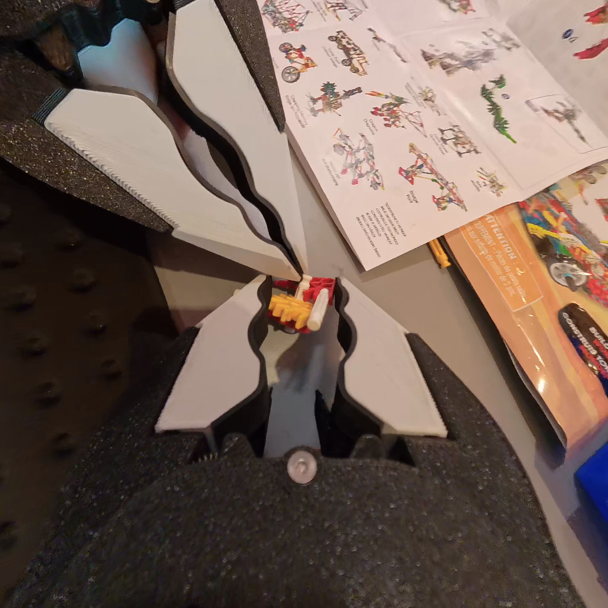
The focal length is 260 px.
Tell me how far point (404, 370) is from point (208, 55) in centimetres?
11.7

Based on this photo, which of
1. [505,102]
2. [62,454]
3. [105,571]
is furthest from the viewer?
[505,102]

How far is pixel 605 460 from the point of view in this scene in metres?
0.155

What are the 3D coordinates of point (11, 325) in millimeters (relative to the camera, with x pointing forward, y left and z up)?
(109, 125, -9)

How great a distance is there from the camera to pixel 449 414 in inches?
2.59

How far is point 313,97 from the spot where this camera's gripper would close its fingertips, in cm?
13.5

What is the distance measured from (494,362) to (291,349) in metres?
0.136

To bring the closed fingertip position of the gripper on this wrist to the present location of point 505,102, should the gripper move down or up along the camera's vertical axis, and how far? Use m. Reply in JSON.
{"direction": "up", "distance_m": 0.153}

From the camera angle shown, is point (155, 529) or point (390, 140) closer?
point (155, 529)

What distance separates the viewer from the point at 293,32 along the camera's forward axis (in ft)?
0.632

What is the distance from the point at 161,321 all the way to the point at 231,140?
9.0cm

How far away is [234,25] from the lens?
8.2 centimetres

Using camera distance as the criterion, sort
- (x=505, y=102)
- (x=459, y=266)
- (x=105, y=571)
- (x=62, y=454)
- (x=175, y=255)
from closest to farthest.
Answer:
1. (x=105, y=571)
2. (x=62, y=454)
3. (x=175, y=255)
4. (x=459, y=266)
5. (x=505, y=102)

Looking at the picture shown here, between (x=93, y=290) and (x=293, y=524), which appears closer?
(x=293, y=524)

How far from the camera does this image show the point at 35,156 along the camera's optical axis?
72 mm

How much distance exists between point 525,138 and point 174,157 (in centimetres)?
26.0

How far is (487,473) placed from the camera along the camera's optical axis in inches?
2.15

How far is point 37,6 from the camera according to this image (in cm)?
6.1

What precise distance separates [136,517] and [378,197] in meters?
0.185

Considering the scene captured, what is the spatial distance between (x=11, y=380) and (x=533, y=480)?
27.3 cm

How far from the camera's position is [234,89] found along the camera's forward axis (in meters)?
0.088

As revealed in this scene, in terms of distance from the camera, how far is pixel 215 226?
10.0cm

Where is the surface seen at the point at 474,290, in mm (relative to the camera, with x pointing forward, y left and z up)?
(167, -112, 9)

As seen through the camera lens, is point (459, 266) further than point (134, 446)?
Yes

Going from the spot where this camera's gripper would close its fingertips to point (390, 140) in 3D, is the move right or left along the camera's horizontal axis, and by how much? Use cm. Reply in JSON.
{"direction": "right", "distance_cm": 6.1}

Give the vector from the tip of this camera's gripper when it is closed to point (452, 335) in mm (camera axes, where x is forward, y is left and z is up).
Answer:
(16, -98, -36)

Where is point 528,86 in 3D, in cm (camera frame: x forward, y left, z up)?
(22.5, -19.8, 19.1)
